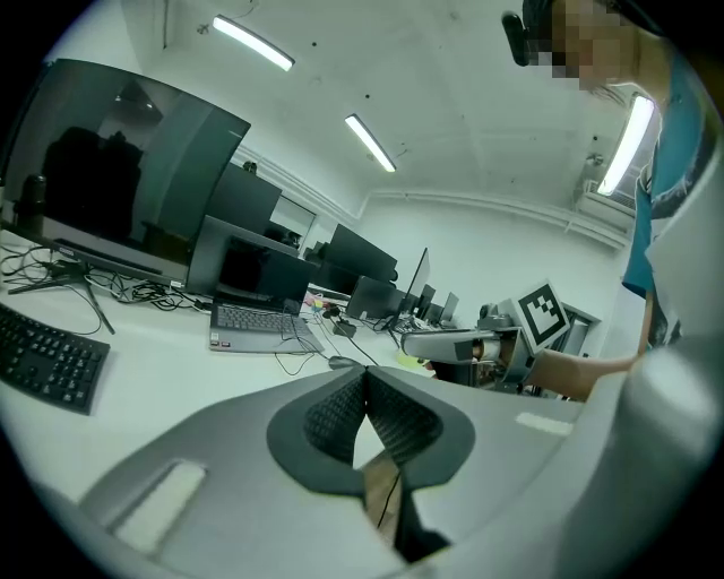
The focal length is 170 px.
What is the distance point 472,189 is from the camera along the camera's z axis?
2538 mm

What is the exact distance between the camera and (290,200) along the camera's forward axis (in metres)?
3.101

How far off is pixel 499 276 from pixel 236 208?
2.920 m

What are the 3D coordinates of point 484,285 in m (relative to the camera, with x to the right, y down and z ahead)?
(1.775, -0.017, 2.213)

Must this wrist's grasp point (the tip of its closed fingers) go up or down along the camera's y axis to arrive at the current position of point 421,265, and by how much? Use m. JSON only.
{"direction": "up", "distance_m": 0.141}

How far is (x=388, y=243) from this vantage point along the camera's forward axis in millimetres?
3291

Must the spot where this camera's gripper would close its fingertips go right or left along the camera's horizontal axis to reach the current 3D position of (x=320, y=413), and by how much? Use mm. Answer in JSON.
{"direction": "left", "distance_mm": 27}

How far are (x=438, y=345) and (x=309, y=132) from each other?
367.4cm

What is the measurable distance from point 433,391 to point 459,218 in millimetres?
3229

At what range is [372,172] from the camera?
3.258 m

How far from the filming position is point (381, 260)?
1.162m

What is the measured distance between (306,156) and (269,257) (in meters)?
3.128

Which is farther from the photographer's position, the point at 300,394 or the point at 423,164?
the point at 423,164

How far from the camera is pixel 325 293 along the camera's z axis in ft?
3.909

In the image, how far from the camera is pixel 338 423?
0.242 feet

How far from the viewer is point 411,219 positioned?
311.6 cm

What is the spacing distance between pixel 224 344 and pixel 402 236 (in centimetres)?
321.9

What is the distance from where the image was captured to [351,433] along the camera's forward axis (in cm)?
8.4

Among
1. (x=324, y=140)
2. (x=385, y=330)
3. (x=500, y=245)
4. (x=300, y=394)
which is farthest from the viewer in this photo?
(x=324, y=140)

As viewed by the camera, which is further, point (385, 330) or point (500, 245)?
point (500, 245)

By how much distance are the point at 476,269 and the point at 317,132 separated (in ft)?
11.641

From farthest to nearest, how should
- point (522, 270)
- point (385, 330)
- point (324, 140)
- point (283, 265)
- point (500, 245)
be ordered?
point (324, 140) → point (500, 245) → point (522, 270) → point (385, 330) → point (283, 265)

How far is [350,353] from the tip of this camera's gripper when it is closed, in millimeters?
486

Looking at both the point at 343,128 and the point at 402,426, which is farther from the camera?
the point at 343,128

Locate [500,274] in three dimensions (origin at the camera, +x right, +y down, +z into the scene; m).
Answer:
(1.986, -0.182, 2.101)

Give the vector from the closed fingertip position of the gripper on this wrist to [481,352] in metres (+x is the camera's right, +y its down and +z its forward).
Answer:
(0.118, 0.017, 0.046)

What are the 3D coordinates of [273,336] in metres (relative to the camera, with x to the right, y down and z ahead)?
(-0.253, 0.139, 0.434)
